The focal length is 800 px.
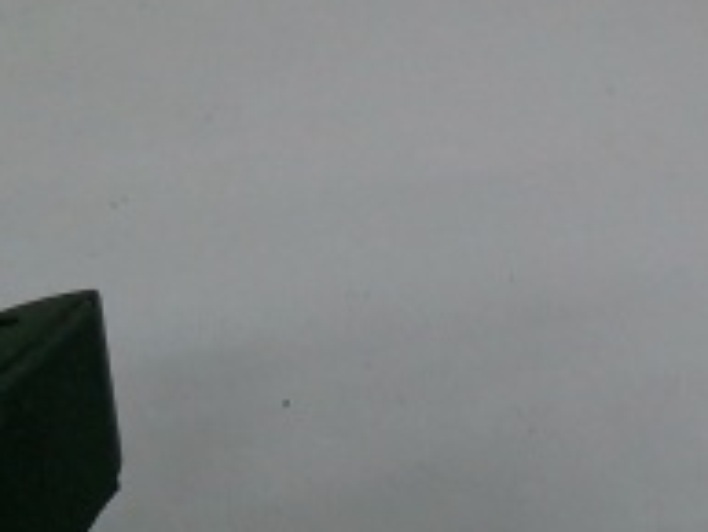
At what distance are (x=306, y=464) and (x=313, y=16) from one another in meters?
0.11

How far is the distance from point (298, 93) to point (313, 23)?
2.4 cm

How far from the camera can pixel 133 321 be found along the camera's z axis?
0.464 feet

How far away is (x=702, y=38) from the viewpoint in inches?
8.35

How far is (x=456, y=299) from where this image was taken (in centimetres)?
15.2

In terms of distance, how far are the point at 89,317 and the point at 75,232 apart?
6.7cm

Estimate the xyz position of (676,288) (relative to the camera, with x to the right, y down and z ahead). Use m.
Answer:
(0.067, 0.005, 0.160)

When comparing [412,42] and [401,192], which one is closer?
[401,192]

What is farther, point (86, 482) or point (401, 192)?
point (401, 192)

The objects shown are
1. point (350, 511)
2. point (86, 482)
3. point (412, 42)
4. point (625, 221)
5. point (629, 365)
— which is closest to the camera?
point (86, 482)

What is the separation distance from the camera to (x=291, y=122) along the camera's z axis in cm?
17.4

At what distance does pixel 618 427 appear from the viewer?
13.9 cm

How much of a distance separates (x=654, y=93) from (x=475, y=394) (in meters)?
0.10

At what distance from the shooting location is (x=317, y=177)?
6.52 inches

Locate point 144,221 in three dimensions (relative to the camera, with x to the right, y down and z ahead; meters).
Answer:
(-0.038, -0.008, 0.154)

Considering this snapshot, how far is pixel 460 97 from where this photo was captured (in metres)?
0.18

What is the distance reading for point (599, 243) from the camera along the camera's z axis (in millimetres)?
164

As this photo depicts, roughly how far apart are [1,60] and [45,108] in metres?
0.02

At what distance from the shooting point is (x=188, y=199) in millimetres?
158

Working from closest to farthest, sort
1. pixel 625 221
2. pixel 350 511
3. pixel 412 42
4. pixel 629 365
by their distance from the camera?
pixel 350 511, pixel 629 365, pixel 625 221, pixel 412 42

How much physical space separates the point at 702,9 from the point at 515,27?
0.06 m

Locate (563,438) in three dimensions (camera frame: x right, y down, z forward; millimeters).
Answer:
(37, 31, 137)

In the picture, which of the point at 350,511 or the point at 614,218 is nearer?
the point at 350,511
